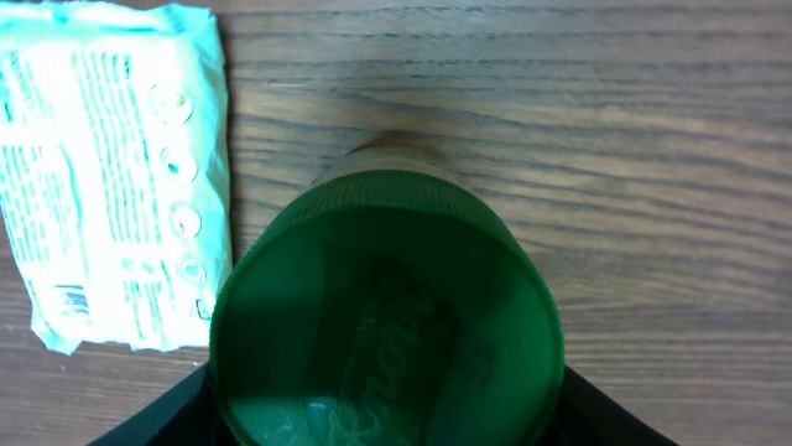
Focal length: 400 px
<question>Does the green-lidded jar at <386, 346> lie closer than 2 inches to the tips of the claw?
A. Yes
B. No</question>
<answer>A</answer>
